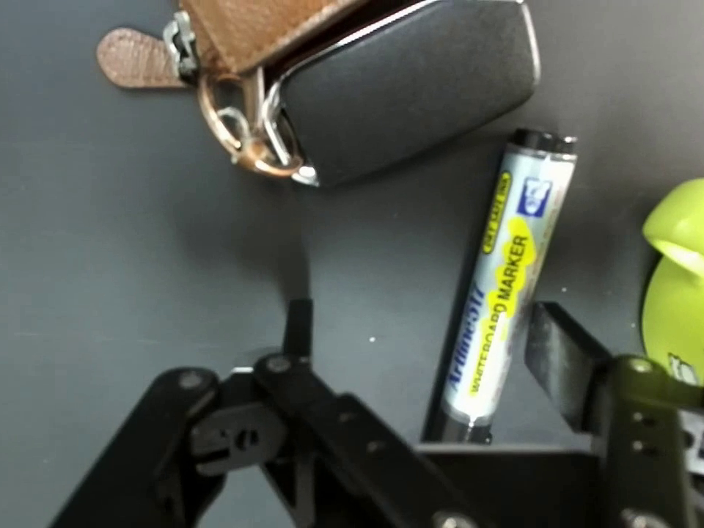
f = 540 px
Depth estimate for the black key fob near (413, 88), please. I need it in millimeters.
140 mm.

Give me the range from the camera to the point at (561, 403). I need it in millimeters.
147 mm.

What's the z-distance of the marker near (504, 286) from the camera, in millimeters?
159 mm.

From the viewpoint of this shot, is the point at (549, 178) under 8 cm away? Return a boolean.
False

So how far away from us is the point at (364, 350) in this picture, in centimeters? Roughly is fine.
18 cm.

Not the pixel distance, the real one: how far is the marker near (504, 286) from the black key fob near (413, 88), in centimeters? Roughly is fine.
6 cm.

